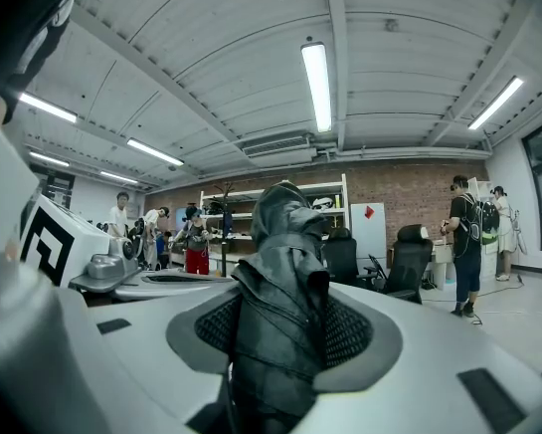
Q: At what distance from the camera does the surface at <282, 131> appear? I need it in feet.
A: 7.8 feet
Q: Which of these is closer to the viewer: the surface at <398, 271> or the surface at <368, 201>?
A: the surface at <398, 271>
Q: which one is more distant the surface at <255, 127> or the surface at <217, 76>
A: the surface at <255, 127>
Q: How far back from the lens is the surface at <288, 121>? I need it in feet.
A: 7.3 feet
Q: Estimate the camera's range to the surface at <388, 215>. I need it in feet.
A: 7.8 feet
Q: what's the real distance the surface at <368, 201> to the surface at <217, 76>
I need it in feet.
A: 10.3 feet
